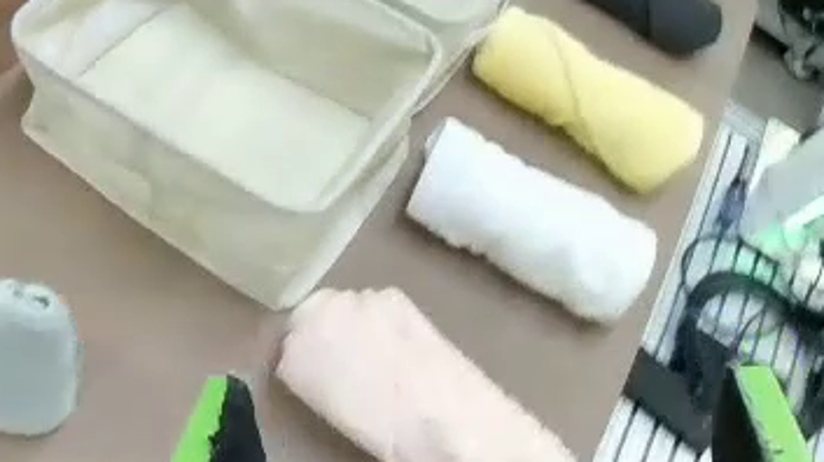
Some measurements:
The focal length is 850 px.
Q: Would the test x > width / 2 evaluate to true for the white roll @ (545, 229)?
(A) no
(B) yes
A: B
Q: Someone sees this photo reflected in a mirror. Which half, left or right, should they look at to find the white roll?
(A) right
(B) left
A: B
